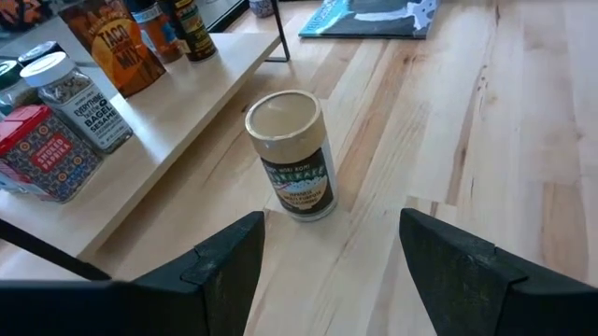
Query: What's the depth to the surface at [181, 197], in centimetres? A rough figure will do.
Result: 36 centimetres
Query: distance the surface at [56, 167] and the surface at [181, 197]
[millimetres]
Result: 125 millimetres
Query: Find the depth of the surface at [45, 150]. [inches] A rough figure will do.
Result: 12 inches
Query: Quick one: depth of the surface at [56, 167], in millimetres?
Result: 306 millimetres
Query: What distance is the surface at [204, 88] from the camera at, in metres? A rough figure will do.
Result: 0.42 metres
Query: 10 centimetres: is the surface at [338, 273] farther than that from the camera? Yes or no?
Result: yes
